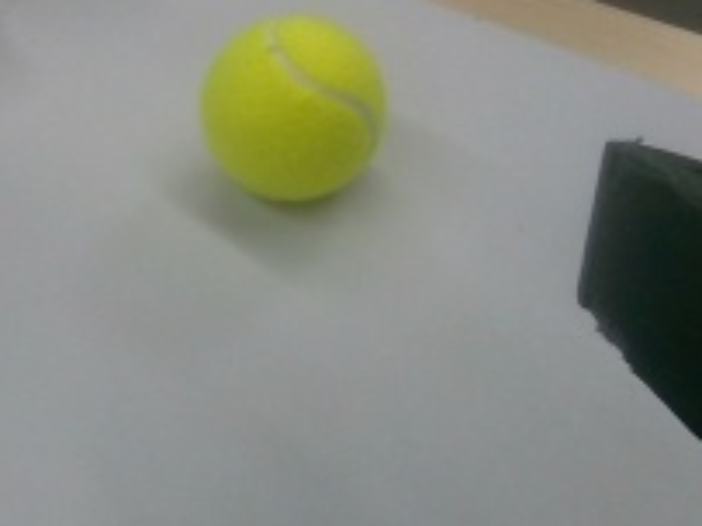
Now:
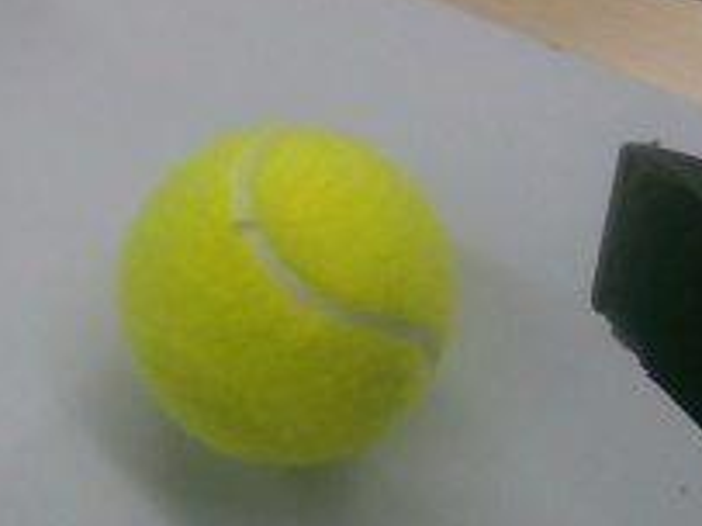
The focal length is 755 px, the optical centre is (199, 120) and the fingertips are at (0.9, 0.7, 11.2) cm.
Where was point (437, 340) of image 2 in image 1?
[373, 118]
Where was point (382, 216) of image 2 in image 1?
[344, 49]
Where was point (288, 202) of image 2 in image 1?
[295, 38]
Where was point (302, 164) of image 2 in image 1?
[302, 25]
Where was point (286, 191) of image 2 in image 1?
[294, 35]
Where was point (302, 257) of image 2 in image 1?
[302, 62]
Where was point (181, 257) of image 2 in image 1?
[239, 68]
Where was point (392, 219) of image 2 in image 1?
[350, 52]
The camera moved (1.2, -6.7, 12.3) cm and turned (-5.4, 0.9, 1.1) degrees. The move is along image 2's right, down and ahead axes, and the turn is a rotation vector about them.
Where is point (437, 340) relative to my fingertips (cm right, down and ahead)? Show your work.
In image 1: (373, 118)
Lens distortion: small
Corrected for the turn = (373, 118) rotated by (5.4, -0.9, -1.1) degrees = (361, 44)
Parallax in y = 44 - 340 = -296 px
Pixels from centre = 44 - 120 = -76 px
Depth = (focal length · move down - pixels from centre · move ahead) / parallax = (755 · (-6.7) - (-76) · 12.3) / (-296) = (-5058.5 - (-934.8)) / (-296) = -4123.7 / (-296) = 13.9 cm
Right of the camera = (x - centre x) · depth / focal length = (437 - 199) · 13.9 / 755 = 4.4 cm
Down from the camera = (y - centre y) · depth / focal length = (340 - 120) · 13.9 / 755 = 4.1 cm
Offset = (right, down, depth) - fingertips = (4.4, 4.1, 13.9) - (0.9, 0.7, 11.2) = (3.5, 3.4, 2.7) cm
Between the fingers? no
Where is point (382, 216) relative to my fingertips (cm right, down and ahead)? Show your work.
In image 1: (344, 49)
Lens distortion: small
Corrected for the turn = (344, 49) rotated by (5.4, -0.9, -1.1) degrees = (332, -26)
Parallax in y = -26 - 216 = -242 px
Pixels from centre = -26 - 120 = -146 px
Depth = (focal length · move down - pixels from centre · move ahead) / parallax = (755 · (-6.7) - (-146) · 12.3) / (-242) = (-5058.5 - (-1795.8)) / (-242) = -3262.7 / (-242) = 13.5 cm
Right of the camera = (x - centre x) · depth / focal length = (382 - 199) · 13.5 / 755 = 3.3 cm
Down from the camera = (y - centre y) · depth / focal length = (216 - 120) · 13.5 / 755 = 1.7 cm
Offset = (right, down, depth) - fingertips = (3.3, 1.7, 13.5) - (0.9, 0.7, 11.2) = (2.4, 1.0, 2.3) cm
Between the fingers? no
